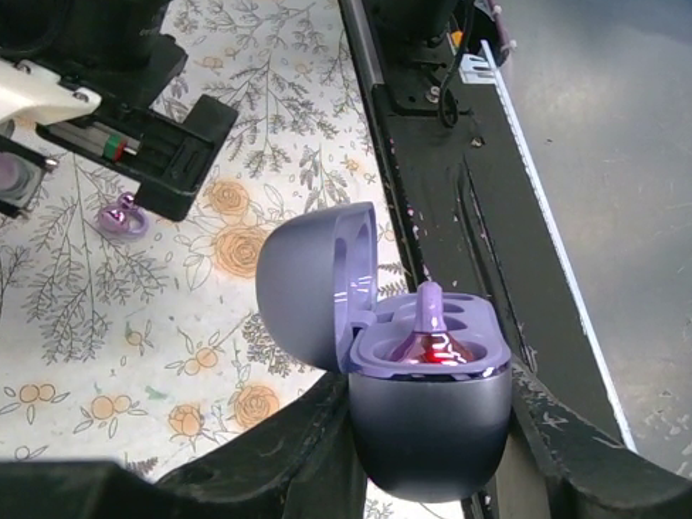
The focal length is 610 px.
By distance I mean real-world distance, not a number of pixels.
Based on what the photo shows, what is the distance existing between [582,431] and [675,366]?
0.44 meters

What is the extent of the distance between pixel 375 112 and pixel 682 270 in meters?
0.30

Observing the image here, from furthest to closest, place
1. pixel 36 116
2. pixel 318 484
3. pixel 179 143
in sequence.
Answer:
pixel 179 143, pixel 36 116, pixel 318 484

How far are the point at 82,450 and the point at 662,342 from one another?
1.364 feet

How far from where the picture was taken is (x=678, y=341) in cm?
46.7

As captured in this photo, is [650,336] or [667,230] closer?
[650,336]

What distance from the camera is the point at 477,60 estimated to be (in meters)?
0.56

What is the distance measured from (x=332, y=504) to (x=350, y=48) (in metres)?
0.50

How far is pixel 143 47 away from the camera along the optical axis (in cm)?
26.7

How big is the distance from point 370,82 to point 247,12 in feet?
0.37

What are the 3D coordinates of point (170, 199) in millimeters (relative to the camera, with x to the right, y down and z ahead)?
(-69, -24, 262)

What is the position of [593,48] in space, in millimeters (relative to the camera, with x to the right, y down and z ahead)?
(260, -222, 617)

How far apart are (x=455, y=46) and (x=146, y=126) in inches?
14.50

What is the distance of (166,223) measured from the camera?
1.368 ft

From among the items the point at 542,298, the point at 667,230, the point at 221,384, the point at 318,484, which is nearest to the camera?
the point at 318,484

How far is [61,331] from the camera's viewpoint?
0.37 metres

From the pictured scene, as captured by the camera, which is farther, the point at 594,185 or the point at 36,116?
the point at 594,185

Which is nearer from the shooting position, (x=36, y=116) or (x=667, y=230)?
(x=36, y=116)

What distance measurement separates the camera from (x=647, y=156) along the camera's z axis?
1.840 feet

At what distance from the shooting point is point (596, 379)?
1.413ft

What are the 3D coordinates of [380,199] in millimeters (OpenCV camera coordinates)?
(28, -45, 465)

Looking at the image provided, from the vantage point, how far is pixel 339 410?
0.10m

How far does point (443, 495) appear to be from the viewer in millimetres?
97
